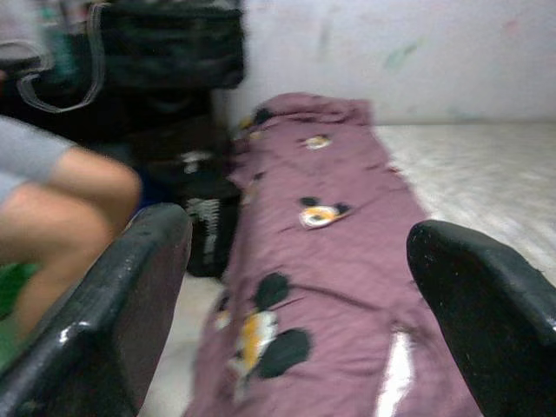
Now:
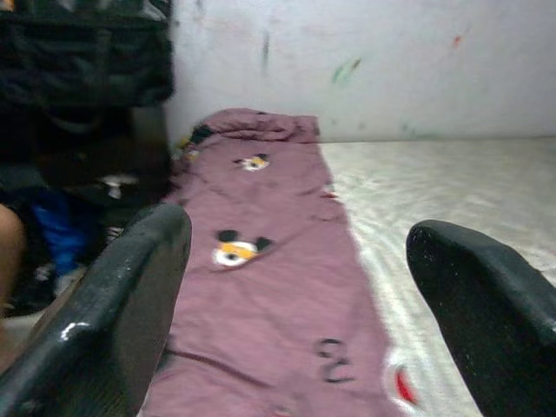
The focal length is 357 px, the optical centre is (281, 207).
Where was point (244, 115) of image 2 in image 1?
[303, 99]
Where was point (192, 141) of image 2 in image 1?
[255, 122]
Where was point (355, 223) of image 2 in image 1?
[422, 193]
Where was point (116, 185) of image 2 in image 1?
[195, 161]
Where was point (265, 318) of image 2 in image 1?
[361, 263]
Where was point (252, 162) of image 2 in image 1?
[316, 141]
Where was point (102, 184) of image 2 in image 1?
[180, 161]
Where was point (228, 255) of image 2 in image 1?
[313, 217]
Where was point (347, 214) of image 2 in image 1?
[412, 185]
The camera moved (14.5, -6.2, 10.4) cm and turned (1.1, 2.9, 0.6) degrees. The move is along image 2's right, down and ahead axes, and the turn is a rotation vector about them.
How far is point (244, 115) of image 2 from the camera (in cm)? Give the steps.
Match in image 1: (303, 99)
Lens distortion: small
With the camera's turn undone = (303, 99) rotated by (-1.1, -2.9, -0.6) degrees = (284, 106)
Disparity in x = 284 - 244 = 40 px
Pixels from centre = 284 - 281 = 3 px
Depth = (focal length · move right - pixels from centre · move ahead) / disparity = (357 · 14.5 - 3 · 10.4) / 40 = (5176.5 - 31.2) / 40 = 5145.3 / 40 = 128.6 cm
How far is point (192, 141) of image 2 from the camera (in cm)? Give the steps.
Match in image 1: (255, 122)
Lens distortion: small
With the camera's turn undone = (255, 122) rotated by (-1.1, -2.9, -0.6) degrees = (236, 129)
Disparity in x = 236 - 192 = 44 px
Pixels from centre = 236 - 281 = -45 px
Depth = (focal length · move right - pixels from centre · move ahead) / disparity = (357 · 14.5 - (-45) · 10.4) / 44 = (5176.5 - (-468)) / 44 = 5644.5 / 44 = 128.3 cm
